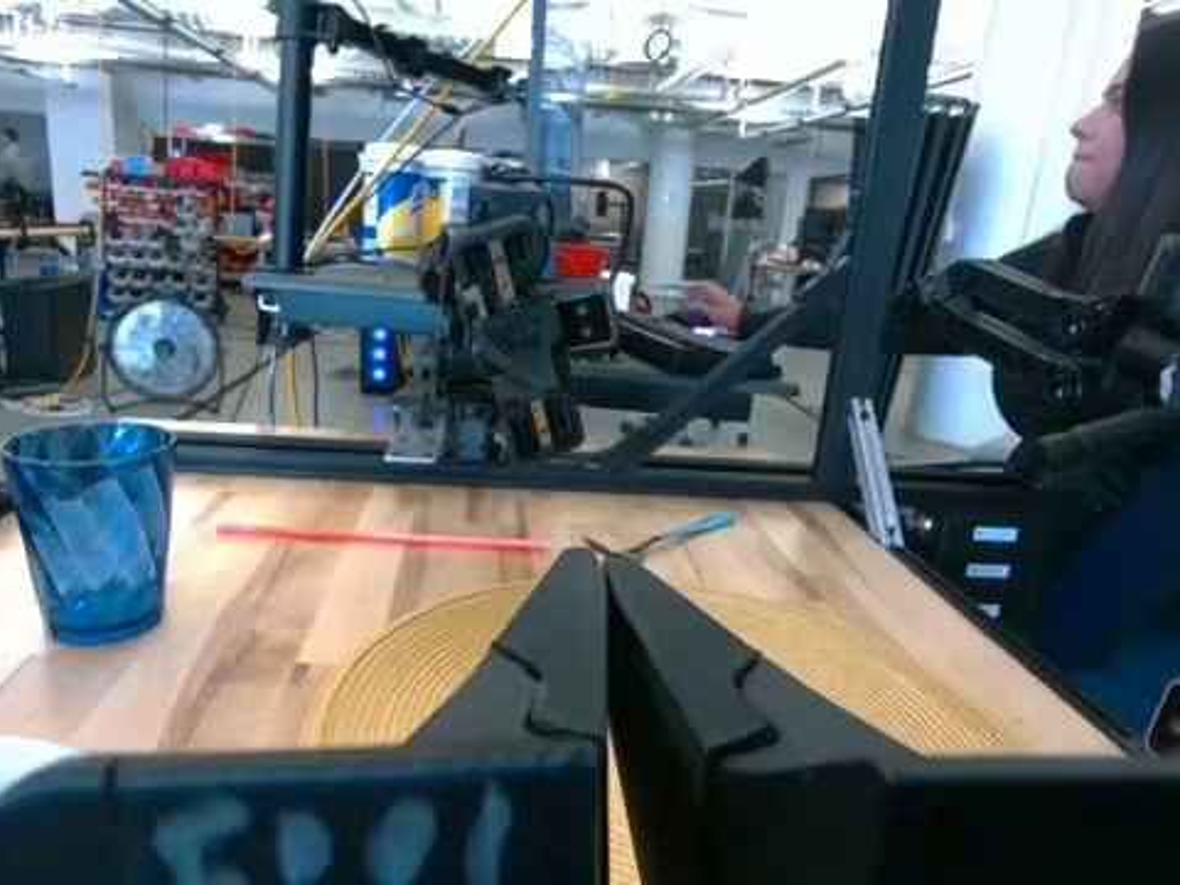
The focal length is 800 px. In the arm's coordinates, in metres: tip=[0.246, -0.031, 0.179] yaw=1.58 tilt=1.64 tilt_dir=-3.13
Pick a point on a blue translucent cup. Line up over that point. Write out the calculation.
Blue translucent cup: pixel (92, 470)
Going straight down, the gripper lands: below the picture
Gap right in the picture ~ -0.216 m
Gap up in the picture ~ 0.255 m
Picture right, in the arm's axes = (cos(yaw), sin(yaw)) = (cos(1.58), sin(1.58)) = (-0.009, 1.000)
Picture up, in the arm's axes = (-sin(yaw), cos(yaw)) = (-1.000, -0.009)
Move = gap right * picture right + gap up * picture up = -0.216 * (-0.009, 1.000) + 0.255 * (-1.000, -0.009) = (-0.253, -0.218) m
Target = tip + move = (0.246, -0.031) + (-0.253, -0.218) = (-0.007, -0.249) m
Distance to move = sqrt((-0.253)**2 + (-0.218)**2) = 0.334 m
Already lined up (within 0.02 m)? 0.334 >= 0.02, so no
